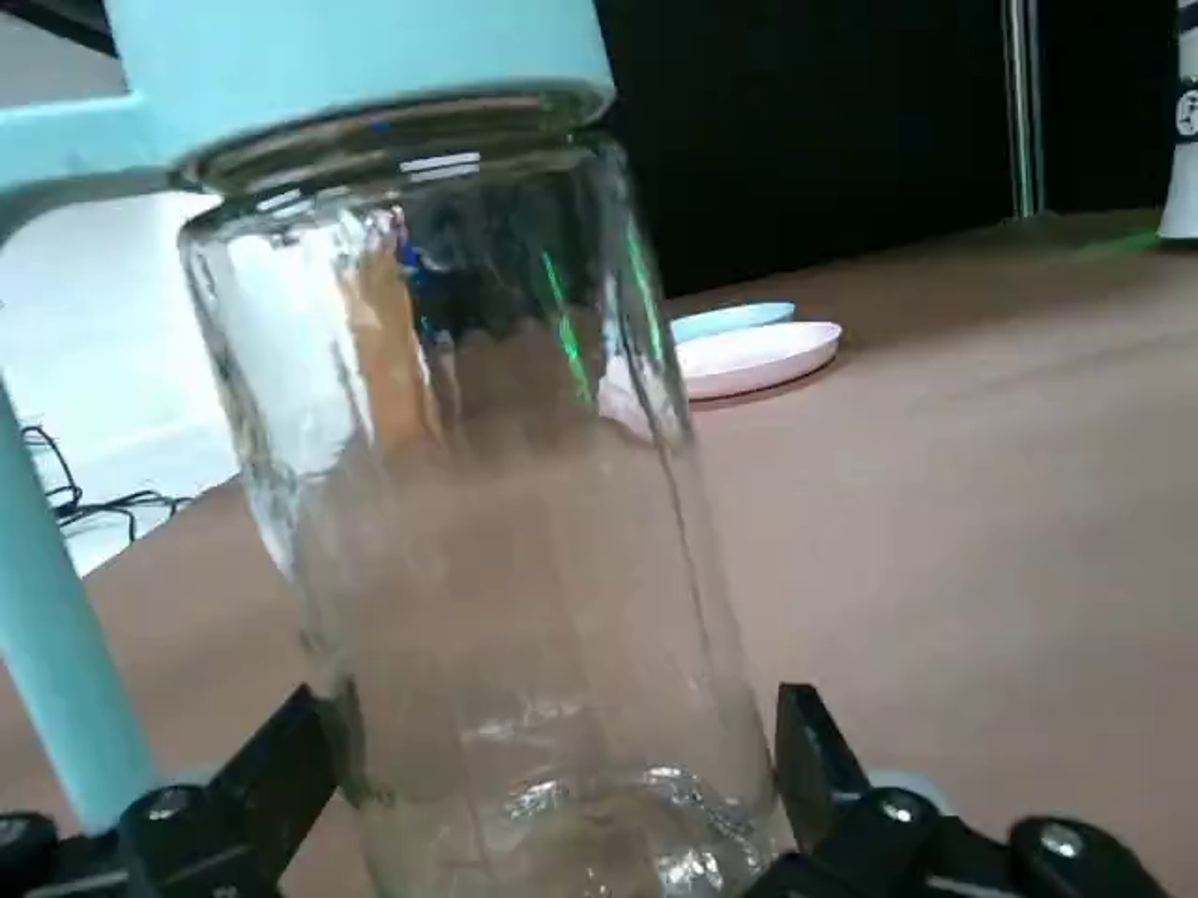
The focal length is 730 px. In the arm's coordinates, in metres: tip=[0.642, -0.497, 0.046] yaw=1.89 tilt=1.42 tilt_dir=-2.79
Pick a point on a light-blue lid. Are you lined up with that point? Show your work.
Light-blue lid: pixel (358, 64)
Spot straight below the gripper: (613, 857)
Error right in the picture: about 0.005 m (measured parallel to the ground, though from here the point appears left of the landing spot)
Error up in the picture: about -0.034 m (measured parallel to the ground, though from here the point appears above the landing spot)
Picture right, in the arm's axes = (cos(yaw), sin(yaw)) = (cos(1.89), sin(1.89)) = (-0.314, 0.949)
Picture up, in the arm's axes = (-sin(yaw), cos(yaw)) = (-0.949, -0.314)
Move = error right * picture right + error up * picture up = 0.005 * (-0.314, 0.949) + (-0.034) * (-0.949, -0.314) = (0.031, 0.015) m
Goal = tip + move = (0.642, -0.497) + (0.031, 0.015) = (0.673, -0.482) m
Distance to move = sqrt(0.031^2 + 0.015^2) = 0.034 m
Lined up (within 0.02 m)? 0.034 >= 0.02, so no
